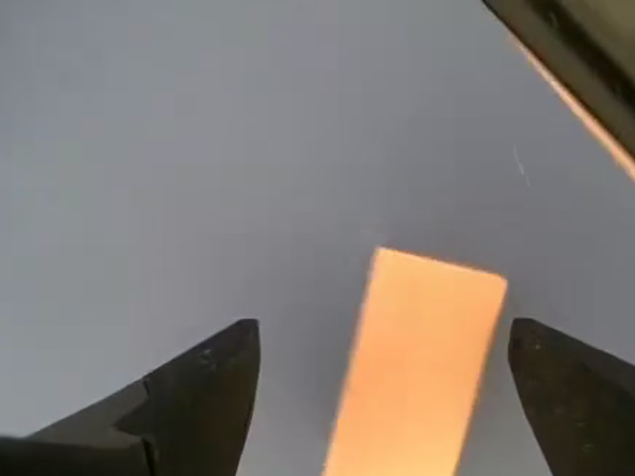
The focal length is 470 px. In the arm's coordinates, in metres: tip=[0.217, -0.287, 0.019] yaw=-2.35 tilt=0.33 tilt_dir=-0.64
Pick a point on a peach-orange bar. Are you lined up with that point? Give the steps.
Peach-orange bar: pixel (433, 300)
Where the gripper would land: (384, 342)
Gap right in the picture ≈ 0.012 m
Gap up in the picture ≈ 0.011 m
Picture right, in the arm's axes = (cos(yaw), sin(yaw)) = (cos(-2.35), sin(-2.35)) = (-0.703, -0.711)
Picture up, in the arm's axes = (-sin(yaw), cos(yaw)) = (0.711, -0.703)
Move = gap right * picture right + gap up * picture up = 0.012 * (-0.703, -0.711) + 0.011 * (0.711, -0.703) = (-0.001, -0.016) m
New position = tip + move = (0.217, -0.287) + (-0.001, -0.016) = (0.216, -0.303) m
Distance to move = sqrt((-0.001)^2 + (-0.016)^2) = 0.016 m
Lined up (within 0.02 m)? 0.016 < 0.02, so yes
